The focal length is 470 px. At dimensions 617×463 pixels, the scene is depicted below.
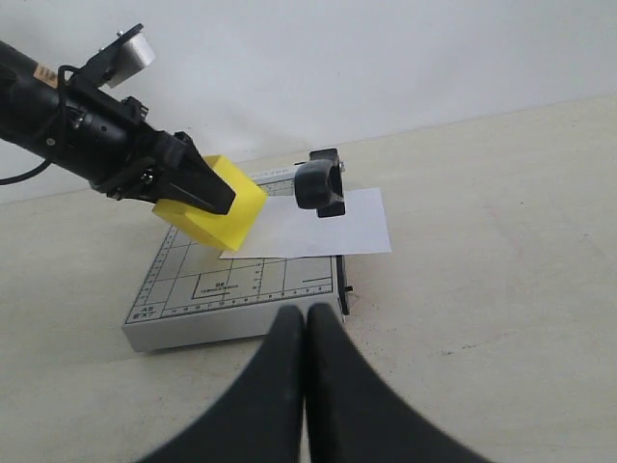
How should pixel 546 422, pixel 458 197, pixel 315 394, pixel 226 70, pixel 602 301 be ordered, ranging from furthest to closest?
pixel 226 70 > pixel 458 197 > pixel 602 301 > pixel 546 422 > pixel 315 394

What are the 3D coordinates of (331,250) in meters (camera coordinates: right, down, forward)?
(0.021, 0.034, 0.407)

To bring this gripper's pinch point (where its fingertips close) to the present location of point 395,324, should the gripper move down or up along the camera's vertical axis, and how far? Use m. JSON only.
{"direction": "down", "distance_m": 0.057}

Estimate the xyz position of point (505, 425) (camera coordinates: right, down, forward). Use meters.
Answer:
(0.119, 0.129, 0.288)

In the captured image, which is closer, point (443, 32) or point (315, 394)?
point (315, 394)

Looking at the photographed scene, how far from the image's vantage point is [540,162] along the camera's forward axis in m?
0.529

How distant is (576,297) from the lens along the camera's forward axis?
358 mm

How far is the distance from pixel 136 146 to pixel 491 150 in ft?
1.353

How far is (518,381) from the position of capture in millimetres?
311

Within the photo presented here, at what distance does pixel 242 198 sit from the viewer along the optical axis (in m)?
0.418

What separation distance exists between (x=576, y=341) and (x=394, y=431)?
1.040 feet

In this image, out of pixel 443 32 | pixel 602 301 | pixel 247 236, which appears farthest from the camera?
pixel 443 32

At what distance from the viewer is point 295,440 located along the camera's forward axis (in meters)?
0.066

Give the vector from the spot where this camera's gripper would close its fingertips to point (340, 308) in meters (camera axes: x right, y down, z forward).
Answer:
(0.027, 0.044, 0.251)

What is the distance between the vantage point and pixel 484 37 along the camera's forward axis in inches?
23.57

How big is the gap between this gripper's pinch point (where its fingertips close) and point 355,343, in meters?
0.258

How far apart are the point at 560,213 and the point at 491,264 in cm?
9.7

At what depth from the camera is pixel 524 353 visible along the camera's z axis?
0.327 m

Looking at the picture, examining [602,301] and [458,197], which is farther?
[458,197]

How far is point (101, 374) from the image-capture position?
399 mm

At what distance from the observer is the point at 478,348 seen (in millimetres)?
339

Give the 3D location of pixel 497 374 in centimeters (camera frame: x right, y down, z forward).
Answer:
(12.7, 10.9, 31.8)

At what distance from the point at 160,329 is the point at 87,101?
0.599ft

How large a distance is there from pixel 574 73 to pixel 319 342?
2.166ft

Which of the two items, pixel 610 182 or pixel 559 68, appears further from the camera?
pixel 559 68

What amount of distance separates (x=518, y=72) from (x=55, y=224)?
0.658 m

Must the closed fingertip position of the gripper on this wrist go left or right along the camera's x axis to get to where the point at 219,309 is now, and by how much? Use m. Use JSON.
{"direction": "left", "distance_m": 0.069}
